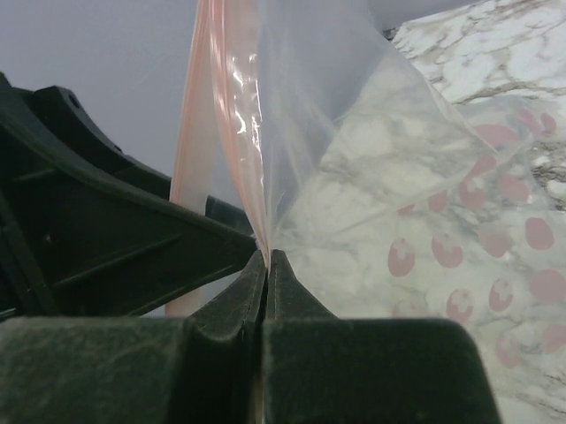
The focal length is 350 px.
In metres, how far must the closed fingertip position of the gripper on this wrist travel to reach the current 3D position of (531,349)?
0.29

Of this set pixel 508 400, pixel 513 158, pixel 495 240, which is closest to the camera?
pixel 508 400

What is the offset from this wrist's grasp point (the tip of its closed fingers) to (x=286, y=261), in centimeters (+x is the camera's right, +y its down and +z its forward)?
(0.7, -0.2, -2.0)

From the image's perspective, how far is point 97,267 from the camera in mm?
133

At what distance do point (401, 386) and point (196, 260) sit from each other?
12.6cm

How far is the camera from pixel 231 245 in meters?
0.15

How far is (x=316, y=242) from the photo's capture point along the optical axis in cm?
55.1

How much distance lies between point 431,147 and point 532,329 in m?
0.27

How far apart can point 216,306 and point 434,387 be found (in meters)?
0.07

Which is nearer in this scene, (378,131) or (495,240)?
(495,240)

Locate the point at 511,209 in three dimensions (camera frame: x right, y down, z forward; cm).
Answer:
(24.6, -0.4, 37.4)

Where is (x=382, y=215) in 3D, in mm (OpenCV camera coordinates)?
(136, 2, 487)

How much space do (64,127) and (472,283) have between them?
0.38 meters

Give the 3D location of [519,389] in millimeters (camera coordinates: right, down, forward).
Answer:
(201, 151, 294)

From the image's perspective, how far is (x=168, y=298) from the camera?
5.63 inches

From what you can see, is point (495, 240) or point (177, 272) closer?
point (177, 272)

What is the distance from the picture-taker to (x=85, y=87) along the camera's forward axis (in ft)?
1.54

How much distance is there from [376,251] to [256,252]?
0.35m

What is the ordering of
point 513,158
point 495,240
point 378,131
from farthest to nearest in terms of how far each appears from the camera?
point 378,131 → point 513,158 → point 495,240

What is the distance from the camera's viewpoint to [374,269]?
45.2cm

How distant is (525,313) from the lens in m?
0.32

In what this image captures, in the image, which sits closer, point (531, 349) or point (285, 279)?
point (285, 279)

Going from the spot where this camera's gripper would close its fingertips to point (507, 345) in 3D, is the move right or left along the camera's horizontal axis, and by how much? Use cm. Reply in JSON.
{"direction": "right", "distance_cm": 21.0}

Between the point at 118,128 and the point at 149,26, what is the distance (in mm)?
156

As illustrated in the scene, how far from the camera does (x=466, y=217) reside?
40.4 cm

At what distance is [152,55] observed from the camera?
0.51 meters

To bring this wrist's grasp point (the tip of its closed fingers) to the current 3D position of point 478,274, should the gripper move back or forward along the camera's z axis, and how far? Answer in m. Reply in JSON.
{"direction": "forward", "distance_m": 0.214}
